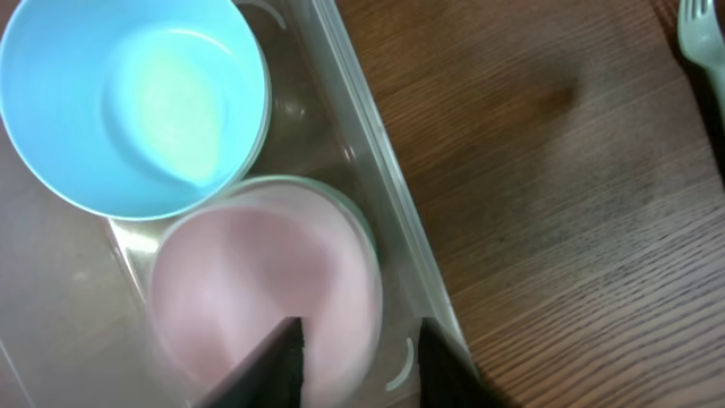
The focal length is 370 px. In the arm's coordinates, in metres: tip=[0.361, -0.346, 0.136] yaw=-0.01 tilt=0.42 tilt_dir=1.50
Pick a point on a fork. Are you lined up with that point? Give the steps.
Fork: at (698, 28)
Where the gripper would land: (356, 248)
Gap right in the image ≈ 0.214 m
Gap up in the image ≈ 0.140 m
Image right, in the arm's axes = (cos(yaw), sin(yaw)) = (cos(-0.01), sin(-0.01)) = (1.000, -0.010)
Image up, in the arm's axes = (-sin(yaw), cos(yaw)) = (0.010, 1.000)
Move = gap right × image right + gap up × image up = 0.214 × (1.000, -0.010) + 0.140 × (0.010, 1.000) = (0.215, 0.138) m
Target = tip + move = (0.361, -0.346) + (0.215, 0.138) = (0.576, -0.208) m
Length of the move = √(0.215² + 0.138²) = 0.255 m
Lined up (within 0.02 m)? 0.255 ≥ 0.02, so no
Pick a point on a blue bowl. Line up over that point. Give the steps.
Blue bowl: at (134, 79)
Where the gripper would land: (356, 248)
Gap right in the image ≈ -0.125 m
Gap up in the image ≈ 0.099 m
Image right, in the arm's axes = (cos(yaw), sin(yaw)) = (cos(-0.01), sin(-0.01)) = (1.000, -0.010)
Image up, in the arm's axes = (-sin(yaw), cos(yaw)) = (0.010, 1.000)
Move = gap right × image right + gap up × image up = -0.125 × (1.000, -0.010) + 0.099 × (0.010, 1.000) = (-0.124, 0.100) m
Target = tip + move = (0.361, -0.346) + (-0.124, 0.100) = (0.237, -0.246) m
Length of the move = √((-0.124)² + 0.100²) = 0.159 m
Lined up before moving (within 0.02 m)? 0.159 ≥ 0.02, so no
